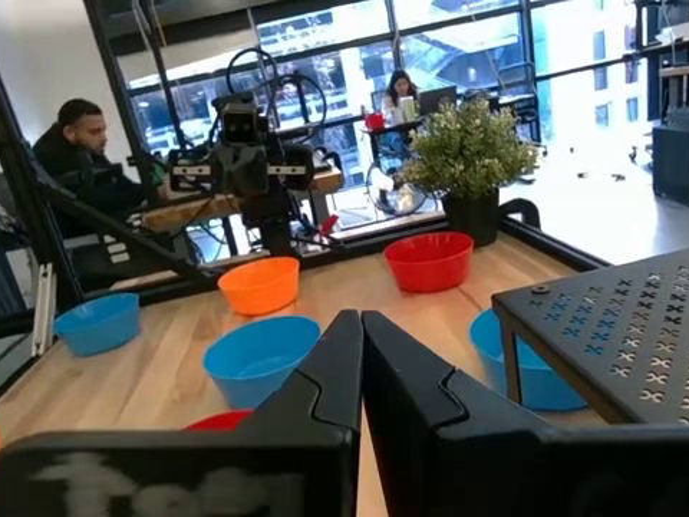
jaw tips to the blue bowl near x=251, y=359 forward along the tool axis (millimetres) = 332
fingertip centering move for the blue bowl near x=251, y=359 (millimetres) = left: 89, then down: 220
